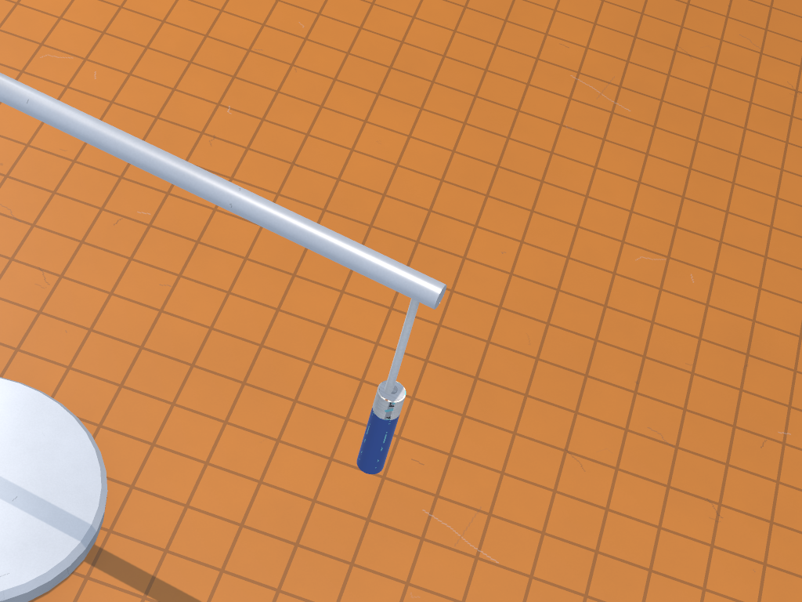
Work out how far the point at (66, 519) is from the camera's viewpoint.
80.0 cm, roughly.
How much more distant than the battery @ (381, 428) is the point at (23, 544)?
14.0 cm more distance.
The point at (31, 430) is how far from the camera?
About 82.9 cm from the camera.
